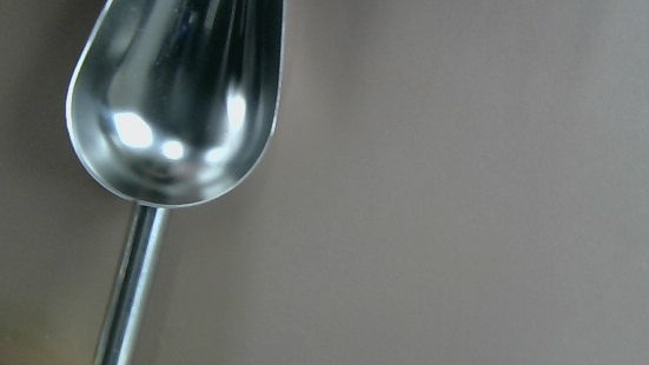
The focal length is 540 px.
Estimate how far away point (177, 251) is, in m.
0.315
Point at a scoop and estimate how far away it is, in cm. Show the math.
Pixel: (171, 103)
Endpoints: (66, 107), (235, 184)
Apparent size = sqrt((235 - 66)^2 + (184 - 107)^2) = 186 px
Actual size ≈ 8.7 cm
Depth = focal length * actual size / apparent size = 540 * 8.7 / 186 = 25.3 cm
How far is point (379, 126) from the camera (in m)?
0.308
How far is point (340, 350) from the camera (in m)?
0.331
